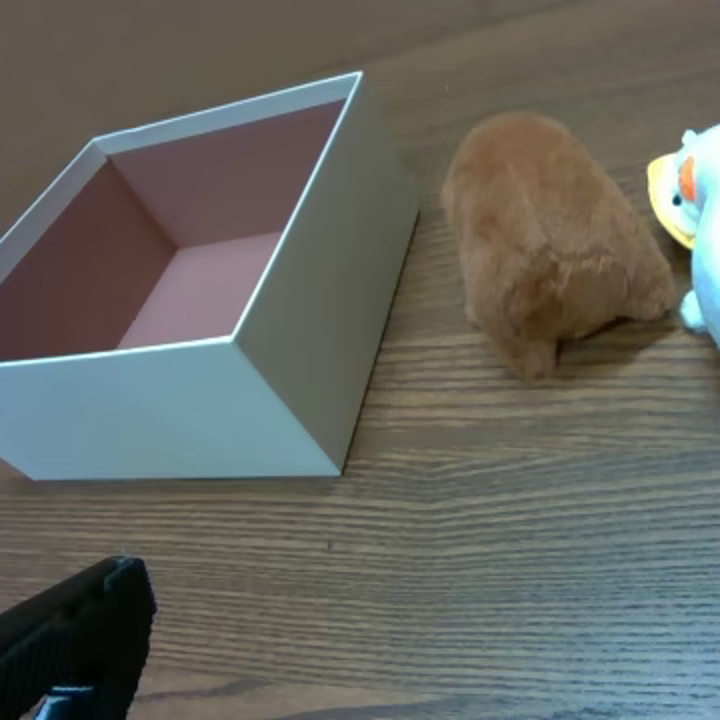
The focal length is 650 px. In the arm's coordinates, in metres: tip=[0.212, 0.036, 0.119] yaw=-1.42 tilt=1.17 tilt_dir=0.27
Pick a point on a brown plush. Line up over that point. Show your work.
Brown plush: pixel (551, 239)
Spot straight below the gripper: below the image
Offset right in the image ≈ 0.020 m
Offset up in the image ≈ 0.158 m
Image right, in the arm's axes = (cos(yaw), sin(yaw)) = (cos(-1.42), sin(-1.42)) = (0.150, -0.989)
Image up, in the arm's axes = (-sin(yaw), cos(yaw)) = (0.989, 0.150)
Move = offset right × image right + offset up × image up = 0.020 × (0.150, -0.989) + 0.158 × (0.989, 0.150) = (0.159, 0.004) m
New position = tip + move = (0.212, 0.036) + (0.159, 0.004) = (0.371, 0.040) m
Length of the move = √(0.159² + 0.004²) = 0.159 m
Lined up to begin with (within 0.02 m)? 0.159 ≥ 0.02, so no
